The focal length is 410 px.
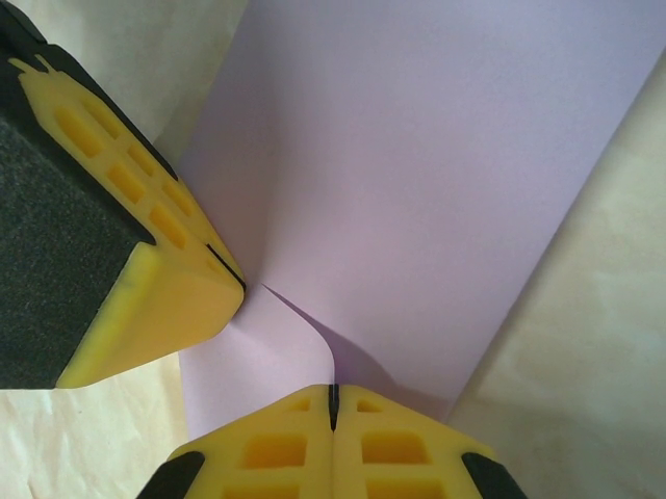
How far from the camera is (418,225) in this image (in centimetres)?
9.1

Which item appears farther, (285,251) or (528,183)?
(285,251)

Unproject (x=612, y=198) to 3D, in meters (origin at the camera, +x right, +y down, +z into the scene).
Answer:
(0.052, -0.010, 0.076)

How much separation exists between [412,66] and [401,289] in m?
0.051

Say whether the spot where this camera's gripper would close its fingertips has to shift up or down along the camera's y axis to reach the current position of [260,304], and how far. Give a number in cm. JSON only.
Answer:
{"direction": "up", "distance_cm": 2.2}

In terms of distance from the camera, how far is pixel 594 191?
0.252 ft

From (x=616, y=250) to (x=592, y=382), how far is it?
0.082 ft

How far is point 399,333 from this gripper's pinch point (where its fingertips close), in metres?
0.023

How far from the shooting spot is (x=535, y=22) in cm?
8.2

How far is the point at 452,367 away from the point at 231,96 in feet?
0.300

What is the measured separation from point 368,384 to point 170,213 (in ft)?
0.193

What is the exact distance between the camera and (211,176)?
0.381ft

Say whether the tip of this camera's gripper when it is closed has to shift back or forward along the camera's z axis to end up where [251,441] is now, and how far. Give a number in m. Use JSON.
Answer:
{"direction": "back", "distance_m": 0.024}

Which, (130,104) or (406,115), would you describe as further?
(130,104)

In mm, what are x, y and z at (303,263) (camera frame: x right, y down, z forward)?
(-7, 2, 102)

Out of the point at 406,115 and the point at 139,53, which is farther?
the point at 139,53

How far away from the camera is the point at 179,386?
0.118 metres

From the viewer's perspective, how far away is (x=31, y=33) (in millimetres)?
88

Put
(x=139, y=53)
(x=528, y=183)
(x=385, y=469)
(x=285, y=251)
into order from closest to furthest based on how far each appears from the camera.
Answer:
1. (x=385, y=469)
2. (x=528, y=183)
3. (x=285, y=251)
4. (x=139, y=53)

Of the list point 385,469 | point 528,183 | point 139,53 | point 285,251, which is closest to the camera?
point 385,469

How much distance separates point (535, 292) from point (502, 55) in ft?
0.163

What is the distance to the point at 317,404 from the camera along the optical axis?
0.264 feet

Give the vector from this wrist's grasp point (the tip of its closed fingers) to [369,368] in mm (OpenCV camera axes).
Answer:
(8, -9, 0)

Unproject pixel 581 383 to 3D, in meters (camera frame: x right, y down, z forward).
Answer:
(0.047, 0.024, 0.076)

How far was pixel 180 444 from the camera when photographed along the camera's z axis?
0.382 feet

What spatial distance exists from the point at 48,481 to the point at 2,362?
0.100 metres

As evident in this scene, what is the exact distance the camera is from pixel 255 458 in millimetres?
70
